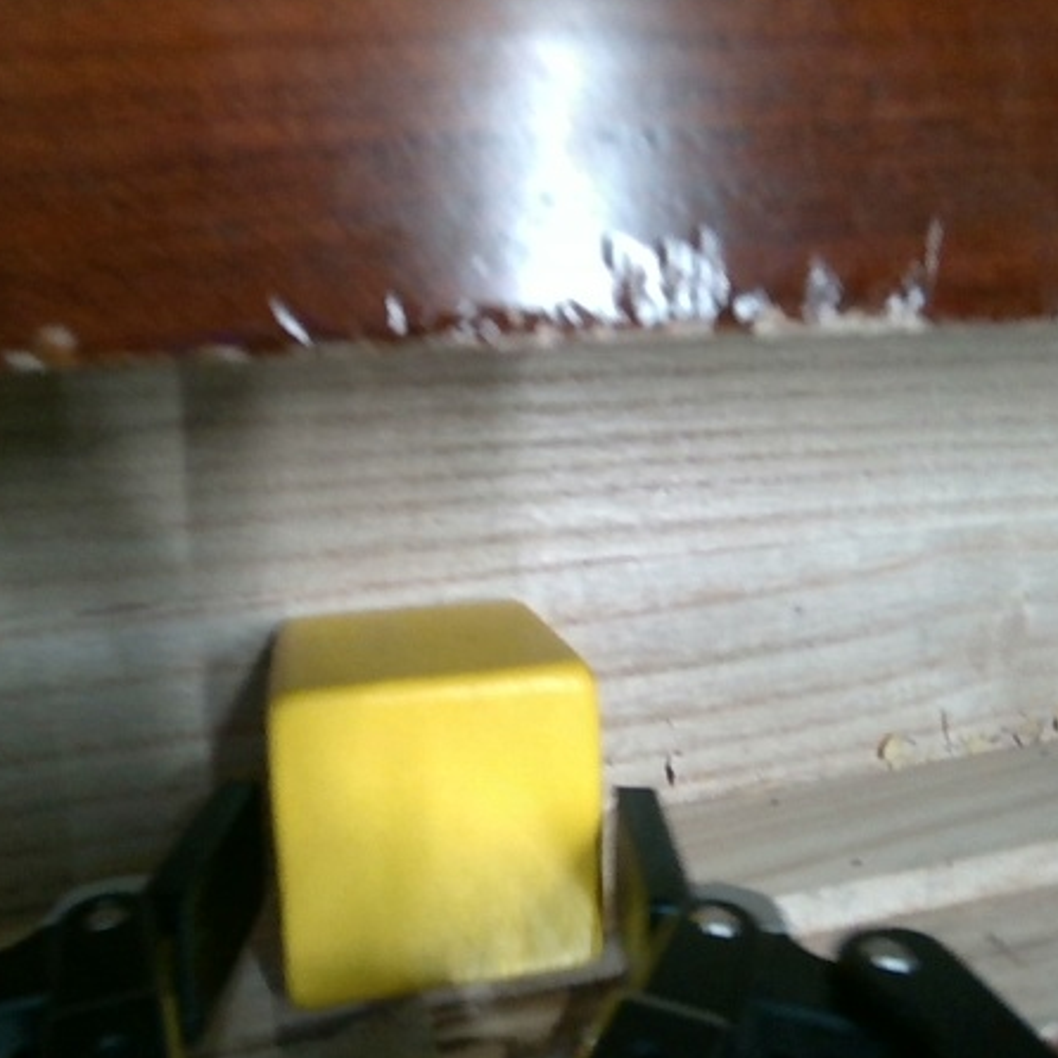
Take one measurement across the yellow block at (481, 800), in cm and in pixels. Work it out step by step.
Physical size ≈ 4.9 cm
Opposite edges: (270, 816), (604, 792)
Size in the image = √((604 − 270)² + (816 − 792)²) = 335 px
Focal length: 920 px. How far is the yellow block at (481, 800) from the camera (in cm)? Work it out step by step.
Depth = focal length × physical size / size in the image = 920 × 4.9 / 335 = 13.5 cm
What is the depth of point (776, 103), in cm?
9.8
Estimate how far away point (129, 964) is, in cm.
10.5
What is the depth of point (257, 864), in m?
0.151
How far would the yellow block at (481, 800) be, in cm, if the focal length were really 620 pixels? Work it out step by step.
Depth = focal length × physical size / size in the image = 620 × 4.9 / 335 = 9.1 cm
